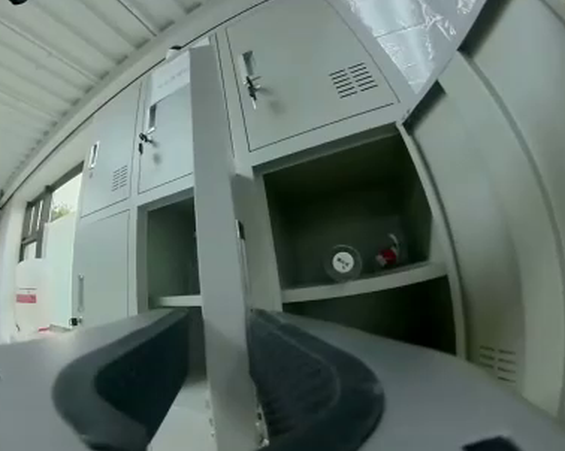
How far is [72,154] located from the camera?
1.664 meters

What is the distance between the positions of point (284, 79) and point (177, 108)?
0.903ft

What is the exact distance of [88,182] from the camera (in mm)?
532

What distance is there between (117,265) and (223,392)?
0.478 metres

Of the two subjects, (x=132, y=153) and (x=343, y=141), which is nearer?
(x=343, y=141)

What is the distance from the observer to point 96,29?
87.8cm

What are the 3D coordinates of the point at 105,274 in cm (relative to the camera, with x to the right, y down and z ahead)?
(-42.3, 13.5, 44.1)

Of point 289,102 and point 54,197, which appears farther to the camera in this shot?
point 54,197

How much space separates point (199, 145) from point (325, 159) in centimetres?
30.1

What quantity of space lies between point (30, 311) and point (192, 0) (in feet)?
7.926

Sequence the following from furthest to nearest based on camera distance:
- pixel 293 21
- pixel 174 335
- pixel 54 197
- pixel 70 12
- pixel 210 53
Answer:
pixel 54 197 > pixel 70 12 > pixel 293 21 > pixel 210 53 > pixel 174 335

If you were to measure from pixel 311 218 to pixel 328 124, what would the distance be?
412 millimetres

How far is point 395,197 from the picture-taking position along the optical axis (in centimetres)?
66.6

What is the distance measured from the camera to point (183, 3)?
3.293 feet

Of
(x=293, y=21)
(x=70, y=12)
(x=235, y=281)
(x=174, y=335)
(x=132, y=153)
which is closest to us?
(x=174, y=335)

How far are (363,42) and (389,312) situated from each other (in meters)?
0.668

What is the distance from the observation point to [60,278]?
5.456 feet

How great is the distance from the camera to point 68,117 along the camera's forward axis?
1395mm

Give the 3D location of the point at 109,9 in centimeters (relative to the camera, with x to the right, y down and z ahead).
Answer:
(-106.8, -146.8, 80.3)

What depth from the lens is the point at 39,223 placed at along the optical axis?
199.6cm

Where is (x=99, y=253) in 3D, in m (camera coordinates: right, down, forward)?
(-0.464, 0.087, 0.460)

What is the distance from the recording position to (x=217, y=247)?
4.40 inches

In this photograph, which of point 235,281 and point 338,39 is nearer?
point 235,281
